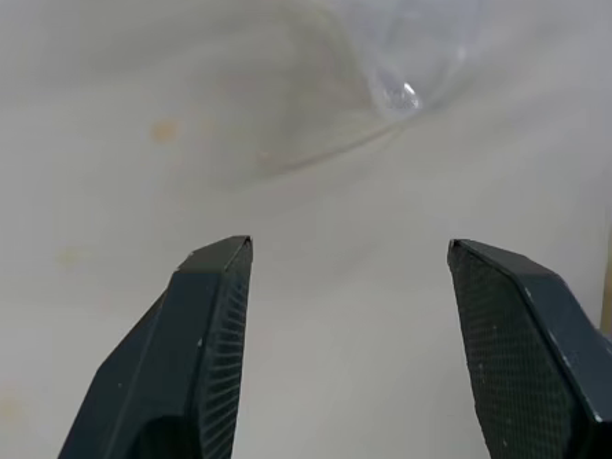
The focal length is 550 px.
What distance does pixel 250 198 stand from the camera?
18.5cm

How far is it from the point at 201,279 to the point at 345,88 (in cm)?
15.2

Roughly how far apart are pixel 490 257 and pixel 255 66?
5.94 inches

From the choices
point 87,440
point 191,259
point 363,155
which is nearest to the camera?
point 87,440

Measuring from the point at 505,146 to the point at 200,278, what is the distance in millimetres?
166

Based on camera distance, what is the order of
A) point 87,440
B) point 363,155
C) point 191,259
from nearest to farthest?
point 87,440 < point 191,259 < point 363,155

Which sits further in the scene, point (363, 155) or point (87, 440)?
point (363, 155)

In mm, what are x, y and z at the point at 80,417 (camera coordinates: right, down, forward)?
(-26, 22, 62)

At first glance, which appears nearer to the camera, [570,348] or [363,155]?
[570,348]

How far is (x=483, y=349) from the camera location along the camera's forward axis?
8.5cm

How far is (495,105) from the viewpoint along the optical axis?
0.214 m

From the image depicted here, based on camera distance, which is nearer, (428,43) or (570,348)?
(570,348)

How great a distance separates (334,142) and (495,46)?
0.296 feet

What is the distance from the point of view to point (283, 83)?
20.9cm

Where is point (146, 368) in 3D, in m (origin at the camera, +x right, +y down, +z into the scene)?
(-0.019, 0.017, 0.064)

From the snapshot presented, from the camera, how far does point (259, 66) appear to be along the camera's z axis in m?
0.211

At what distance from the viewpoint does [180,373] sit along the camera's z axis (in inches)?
2.46

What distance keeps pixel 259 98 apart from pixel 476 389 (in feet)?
0.484

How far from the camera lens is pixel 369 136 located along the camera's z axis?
0.202 meters

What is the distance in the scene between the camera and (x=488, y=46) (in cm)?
22.7

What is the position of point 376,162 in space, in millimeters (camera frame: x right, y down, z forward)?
(26, -25, 198)

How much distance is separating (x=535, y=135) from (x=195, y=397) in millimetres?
192

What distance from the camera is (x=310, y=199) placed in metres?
0.187
